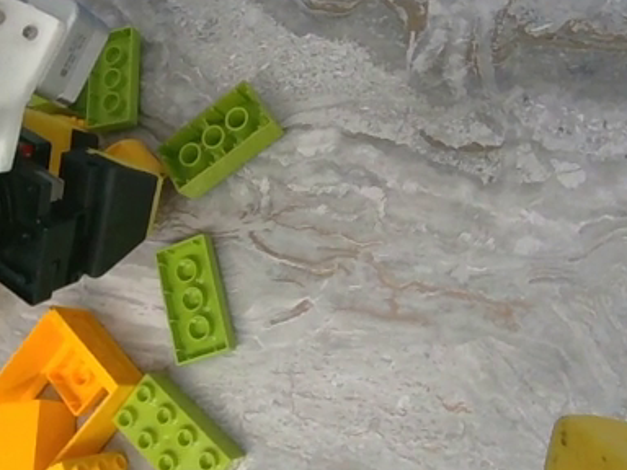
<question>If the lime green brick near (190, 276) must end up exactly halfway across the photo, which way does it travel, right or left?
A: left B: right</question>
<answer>B</answer>
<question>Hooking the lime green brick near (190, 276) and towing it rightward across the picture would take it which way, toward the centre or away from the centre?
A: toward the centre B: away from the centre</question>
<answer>A</answer>
